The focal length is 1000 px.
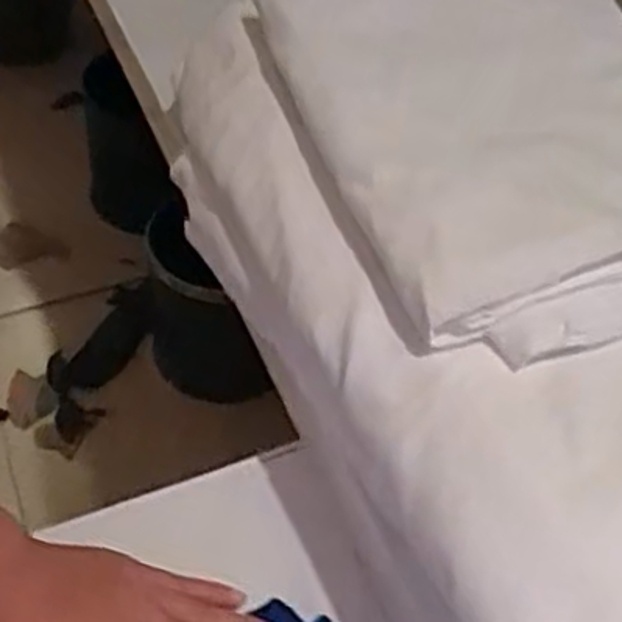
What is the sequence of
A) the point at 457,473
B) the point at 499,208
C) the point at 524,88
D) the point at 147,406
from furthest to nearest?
the point at 147,406, the point at 524,88, the point at 499,208, the point at 457,473

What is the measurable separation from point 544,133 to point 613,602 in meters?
0.25

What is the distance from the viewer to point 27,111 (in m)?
1.75

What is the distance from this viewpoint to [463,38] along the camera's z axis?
59.4 centimetres

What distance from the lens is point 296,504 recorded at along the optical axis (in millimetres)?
587

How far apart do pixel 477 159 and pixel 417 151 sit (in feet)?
0.11

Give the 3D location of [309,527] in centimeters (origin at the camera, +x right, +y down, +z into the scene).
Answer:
(-0.1, 12.2, 57.8)

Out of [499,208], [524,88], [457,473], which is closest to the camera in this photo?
[457,473]

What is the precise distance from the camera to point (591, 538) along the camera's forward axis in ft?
1.37

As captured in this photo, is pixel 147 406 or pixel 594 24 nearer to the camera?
pixel 594 24

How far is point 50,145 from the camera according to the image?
1695mm

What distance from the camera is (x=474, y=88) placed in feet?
1.82

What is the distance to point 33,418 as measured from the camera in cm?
136.4

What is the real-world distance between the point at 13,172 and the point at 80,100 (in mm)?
169

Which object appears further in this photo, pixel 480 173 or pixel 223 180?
pixel 223 180

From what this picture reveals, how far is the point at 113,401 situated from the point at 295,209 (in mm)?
953

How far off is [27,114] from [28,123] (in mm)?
23

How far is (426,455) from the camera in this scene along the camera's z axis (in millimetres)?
447

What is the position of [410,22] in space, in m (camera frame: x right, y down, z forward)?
(0.062, -0.178, 0.600)

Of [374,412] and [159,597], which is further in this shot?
[159,597]

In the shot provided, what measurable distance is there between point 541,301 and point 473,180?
7.5 cm

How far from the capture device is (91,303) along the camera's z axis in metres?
1.51

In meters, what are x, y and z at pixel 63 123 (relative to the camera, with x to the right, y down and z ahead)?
(-0.433, -0.327, 1.713)
